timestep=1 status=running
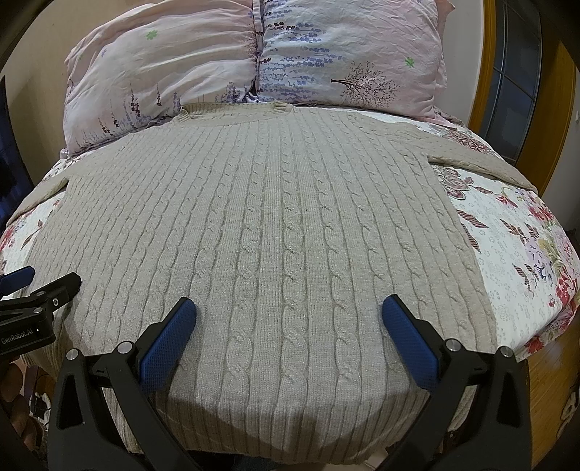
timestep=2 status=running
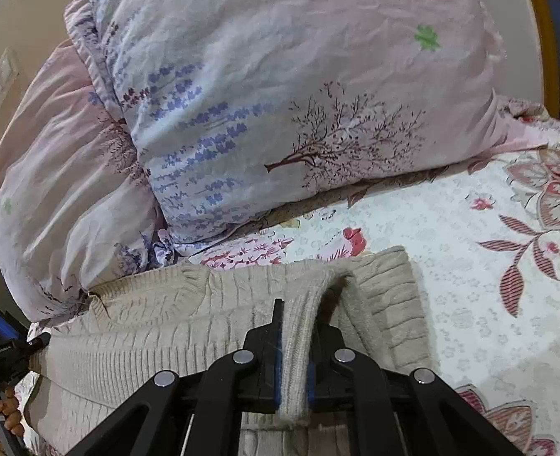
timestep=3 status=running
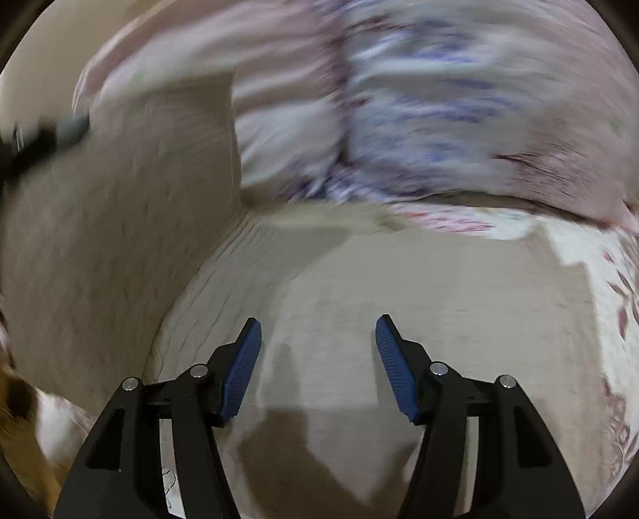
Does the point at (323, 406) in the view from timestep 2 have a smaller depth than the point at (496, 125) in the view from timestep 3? yes
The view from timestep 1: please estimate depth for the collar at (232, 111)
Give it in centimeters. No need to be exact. 35 centimeters
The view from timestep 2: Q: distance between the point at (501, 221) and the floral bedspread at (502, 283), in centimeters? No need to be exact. 6 centimeters
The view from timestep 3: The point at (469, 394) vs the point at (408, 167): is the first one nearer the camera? yes
